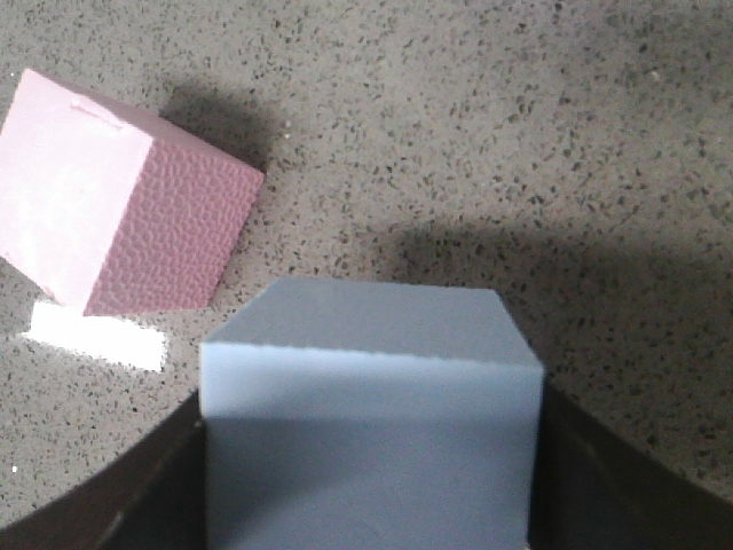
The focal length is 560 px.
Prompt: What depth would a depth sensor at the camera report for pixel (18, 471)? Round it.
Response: 27 centimetres.

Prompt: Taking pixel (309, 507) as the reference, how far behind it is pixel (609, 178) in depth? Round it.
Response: 7 centimetres.

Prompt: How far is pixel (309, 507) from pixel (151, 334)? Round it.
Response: 16 centimetres.

